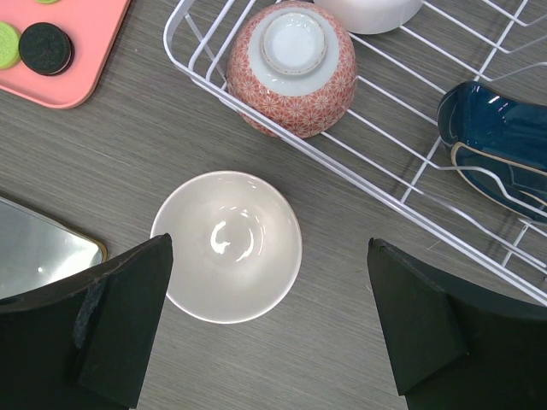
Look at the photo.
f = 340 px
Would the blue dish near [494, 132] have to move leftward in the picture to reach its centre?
yes

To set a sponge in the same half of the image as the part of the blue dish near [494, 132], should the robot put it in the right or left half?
right

